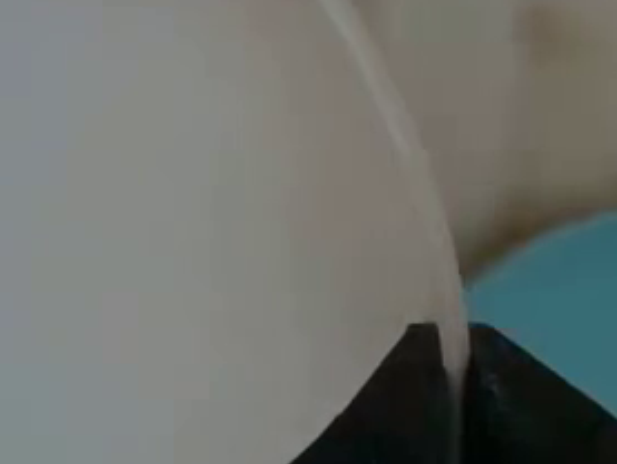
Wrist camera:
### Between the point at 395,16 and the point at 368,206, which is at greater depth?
point at 395,16

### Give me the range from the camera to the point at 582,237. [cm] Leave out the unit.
22.6

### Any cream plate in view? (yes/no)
Yes.

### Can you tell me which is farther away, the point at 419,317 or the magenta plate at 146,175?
Not in frame.

